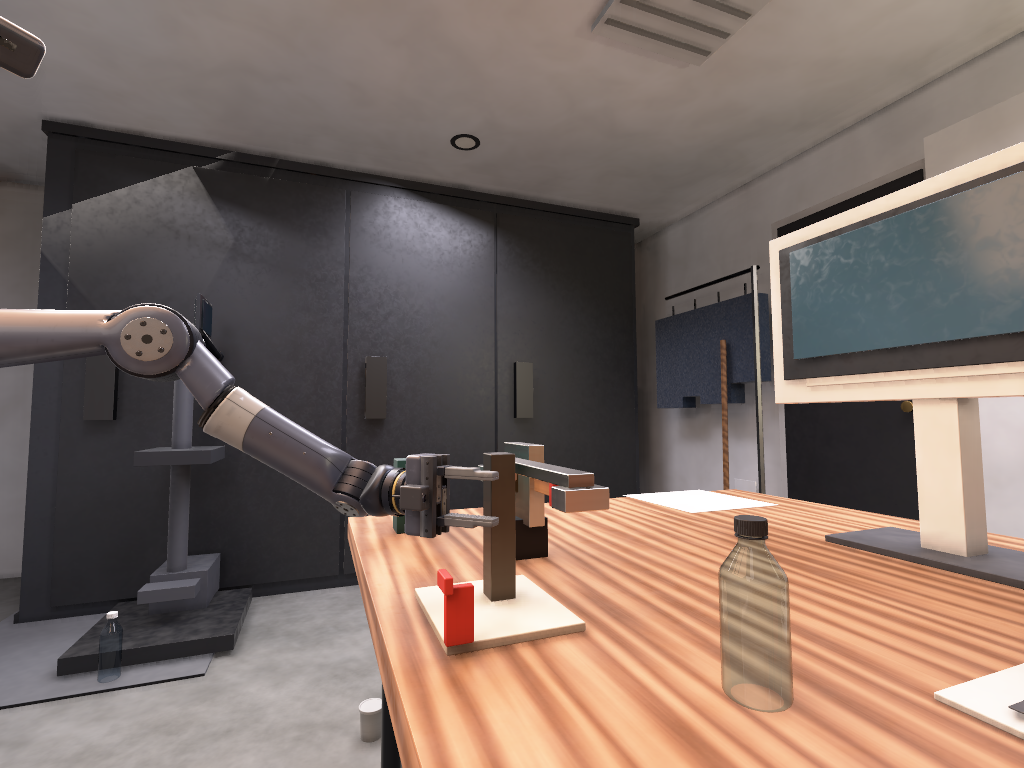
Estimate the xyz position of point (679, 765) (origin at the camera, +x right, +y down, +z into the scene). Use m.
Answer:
(0.138, 0.313, 0.409)

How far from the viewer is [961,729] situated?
45.5cm

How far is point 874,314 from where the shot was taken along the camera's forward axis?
1093 millimetres

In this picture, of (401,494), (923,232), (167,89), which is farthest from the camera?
(167,89)

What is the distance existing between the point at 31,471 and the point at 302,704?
80.24 inches

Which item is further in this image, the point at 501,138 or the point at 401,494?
the point at 501,138

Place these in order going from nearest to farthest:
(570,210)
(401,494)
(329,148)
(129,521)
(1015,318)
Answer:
(401,494)
(1015,318)
(129,521)
(329,148)
(570,210)

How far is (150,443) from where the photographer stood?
2792 millimetres

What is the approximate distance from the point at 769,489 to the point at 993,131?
2.15m

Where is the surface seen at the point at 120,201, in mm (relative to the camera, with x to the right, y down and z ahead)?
(-2211, -1031, 2813)

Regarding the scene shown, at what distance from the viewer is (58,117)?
8.930ft

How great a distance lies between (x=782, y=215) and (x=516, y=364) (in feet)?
6.55

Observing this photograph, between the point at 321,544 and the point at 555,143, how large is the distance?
283.3cm

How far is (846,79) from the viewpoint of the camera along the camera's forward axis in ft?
8.01

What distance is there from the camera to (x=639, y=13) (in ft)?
6.54

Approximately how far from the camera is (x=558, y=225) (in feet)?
12.53

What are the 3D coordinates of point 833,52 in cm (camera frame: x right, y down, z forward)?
(145.8, -150.3, 225.9)

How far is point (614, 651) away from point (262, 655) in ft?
7.28

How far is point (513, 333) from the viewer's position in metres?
3.63

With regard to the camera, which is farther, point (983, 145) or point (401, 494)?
point (983, 145)

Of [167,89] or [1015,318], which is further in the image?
[167,89]

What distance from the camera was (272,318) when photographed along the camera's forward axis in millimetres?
3057

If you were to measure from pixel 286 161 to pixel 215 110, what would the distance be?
1.658ft
